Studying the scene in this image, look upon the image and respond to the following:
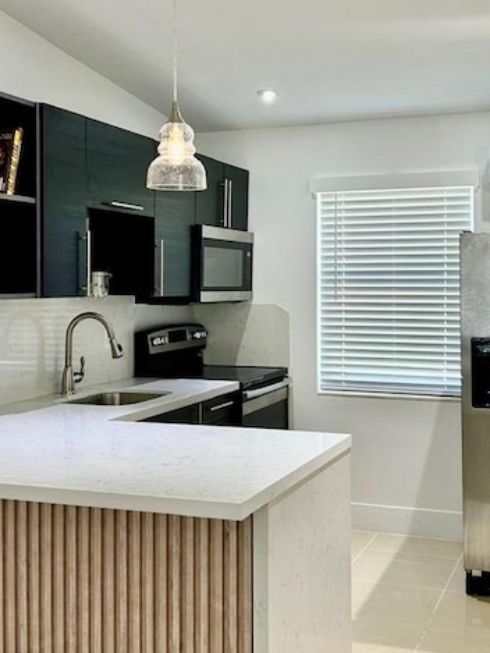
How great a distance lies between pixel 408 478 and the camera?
16.4 ft

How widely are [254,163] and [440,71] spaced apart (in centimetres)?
151

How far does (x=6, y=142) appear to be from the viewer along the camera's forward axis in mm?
3311

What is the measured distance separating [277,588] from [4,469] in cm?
81

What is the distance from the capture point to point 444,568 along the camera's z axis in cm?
446

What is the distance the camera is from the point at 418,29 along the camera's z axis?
12.1 feet

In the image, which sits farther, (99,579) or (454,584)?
(454,584)

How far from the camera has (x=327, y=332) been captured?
17.2ft

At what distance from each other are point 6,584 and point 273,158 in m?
3.44

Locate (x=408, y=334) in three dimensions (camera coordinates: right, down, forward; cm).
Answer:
(95, 4, 501)

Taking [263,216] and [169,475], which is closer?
[169,475]

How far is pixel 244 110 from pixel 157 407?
2048 mm

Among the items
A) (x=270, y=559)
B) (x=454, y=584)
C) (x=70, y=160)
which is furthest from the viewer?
(x=454, y=584)

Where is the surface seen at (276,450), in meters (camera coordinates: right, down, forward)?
(0.10, 0.37, 2.63)

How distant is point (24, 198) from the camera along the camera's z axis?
3305 millimetres

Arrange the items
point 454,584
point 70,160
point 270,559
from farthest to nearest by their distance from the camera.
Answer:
1. point 454,584
2. point 70,160
3. point 270,559

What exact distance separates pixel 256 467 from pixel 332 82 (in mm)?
2643

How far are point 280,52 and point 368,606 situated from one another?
2592mm

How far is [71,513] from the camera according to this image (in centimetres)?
239

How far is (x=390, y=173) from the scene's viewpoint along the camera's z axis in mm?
4979

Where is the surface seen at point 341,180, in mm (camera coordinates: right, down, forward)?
(578, -874, 5091)

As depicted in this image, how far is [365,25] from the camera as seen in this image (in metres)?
3.67

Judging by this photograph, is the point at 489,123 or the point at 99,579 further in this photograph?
the point at 489,123
